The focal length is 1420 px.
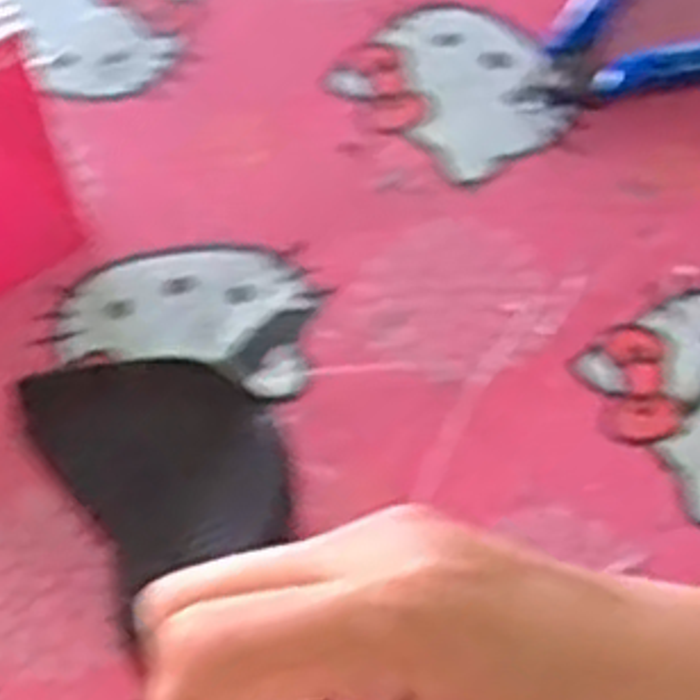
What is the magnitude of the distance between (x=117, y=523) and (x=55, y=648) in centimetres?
4.3

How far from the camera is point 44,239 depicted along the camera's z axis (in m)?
0.47

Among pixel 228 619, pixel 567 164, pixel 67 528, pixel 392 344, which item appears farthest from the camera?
pixel 567 164

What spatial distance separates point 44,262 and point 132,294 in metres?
0.03

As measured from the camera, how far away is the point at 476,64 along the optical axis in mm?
540

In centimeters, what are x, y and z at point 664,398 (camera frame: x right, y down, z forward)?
(9.9, 1.6, 46.8)

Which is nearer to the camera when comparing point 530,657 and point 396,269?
point 530,657

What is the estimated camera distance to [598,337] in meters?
0.48

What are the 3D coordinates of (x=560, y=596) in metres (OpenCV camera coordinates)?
(0.037, 0.044, 0.254)

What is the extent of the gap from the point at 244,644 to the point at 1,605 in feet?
0.65

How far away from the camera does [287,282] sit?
485mm

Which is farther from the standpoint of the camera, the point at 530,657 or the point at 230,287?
the point at 230,287

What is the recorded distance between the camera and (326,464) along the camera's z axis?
444 millimetres

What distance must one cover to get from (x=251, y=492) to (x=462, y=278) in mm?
116

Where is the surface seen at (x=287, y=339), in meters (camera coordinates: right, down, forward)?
(-0.021, -0.003, 0.470)

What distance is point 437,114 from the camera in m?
0.53

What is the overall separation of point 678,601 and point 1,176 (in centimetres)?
27.4

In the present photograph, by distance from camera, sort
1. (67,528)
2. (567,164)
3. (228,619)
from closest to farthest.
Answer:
(228,619) → (67,528) → (567,164)

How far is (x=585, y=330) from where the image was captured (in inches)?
18.92

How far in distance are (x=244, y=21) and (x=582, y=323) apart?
178 mm

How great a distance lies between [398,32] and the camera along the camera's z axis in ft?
1.80

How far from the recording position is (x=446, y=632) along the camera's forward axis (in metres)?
0.24

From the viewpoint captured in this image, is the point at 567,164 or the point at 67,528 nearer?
the point at 67,528
